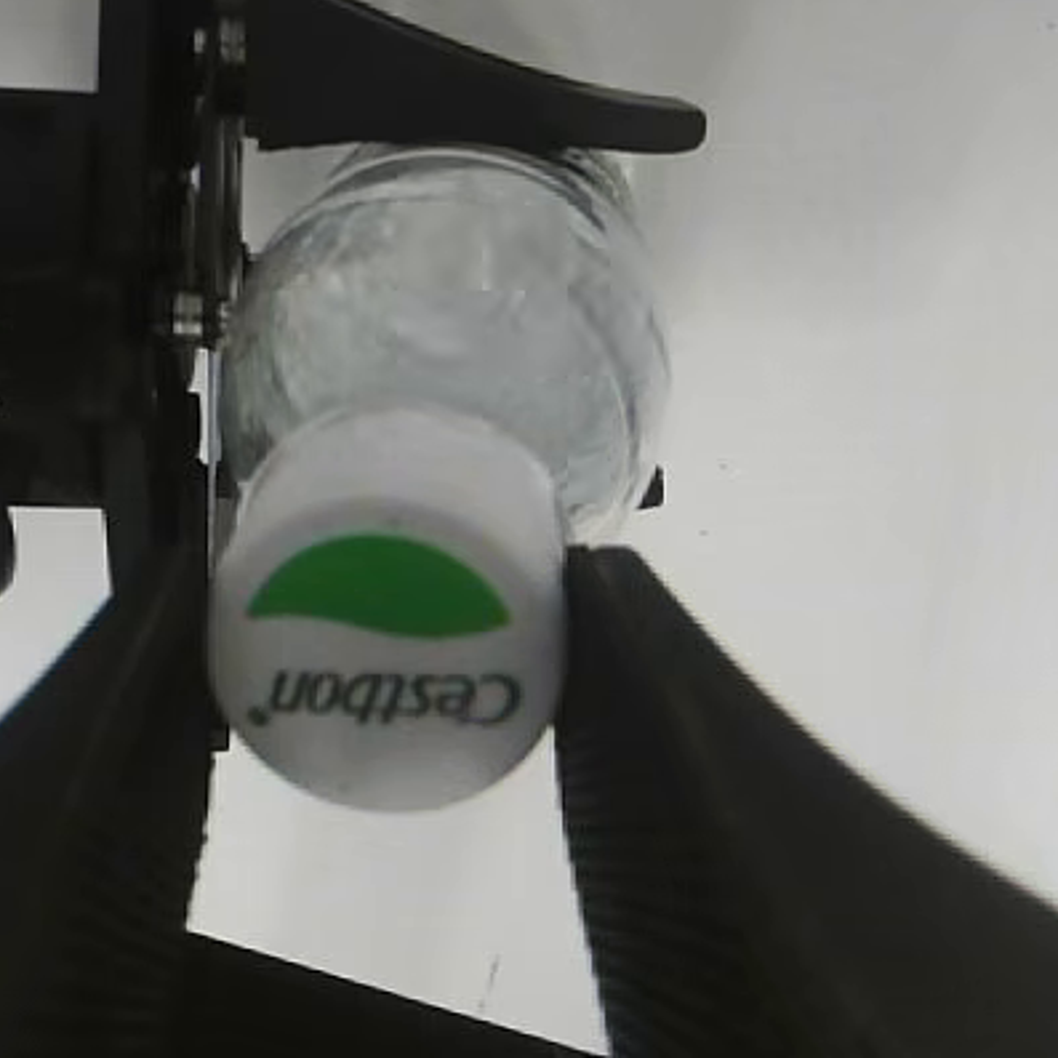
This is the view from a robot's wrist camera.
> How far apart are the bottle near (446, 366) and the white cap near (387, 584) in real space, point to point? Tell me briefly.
Estimated: 5.4 cm.
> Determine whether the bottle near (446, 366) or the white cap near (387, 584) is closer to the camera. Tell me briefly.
The nearer one is the white cap.
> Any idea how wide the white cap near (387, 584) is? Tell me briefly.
2.9 cm
